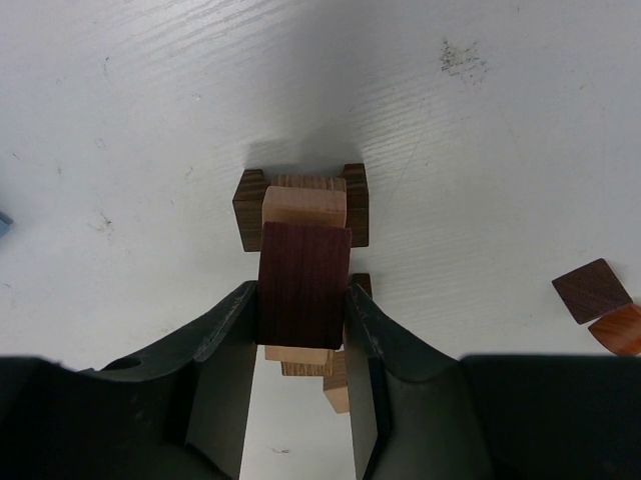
Prompt: After turning this image a quarter turn clockwise, is the dark red block at (303, 272) above or below the reddish-brown block at (591, 290)?
Response: above

Prompt: In the camera's image, would moving the dark red block at (303, 272) straight to the left head it toward the reddish-brown block at (591, 290)?
Response: no

